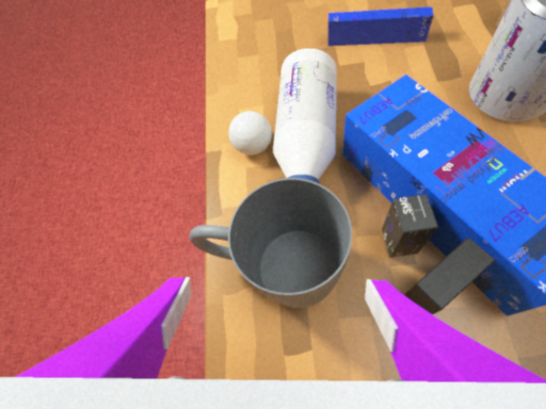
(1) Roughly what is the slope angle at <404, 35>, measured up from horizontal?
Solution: 90 degrees
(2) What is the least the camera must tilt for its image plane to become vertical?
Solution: 63 degrees
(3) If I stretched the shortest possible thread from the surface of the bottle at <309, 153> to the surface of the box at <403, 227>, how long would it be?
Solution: 2 inches
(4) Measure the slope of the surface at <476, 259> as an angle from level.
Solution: 0 degrees
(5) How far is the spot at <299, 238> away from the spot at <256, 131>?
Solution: 4 inches
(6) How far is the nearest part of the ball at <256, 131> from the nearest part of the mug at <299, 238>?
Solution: 3 inches
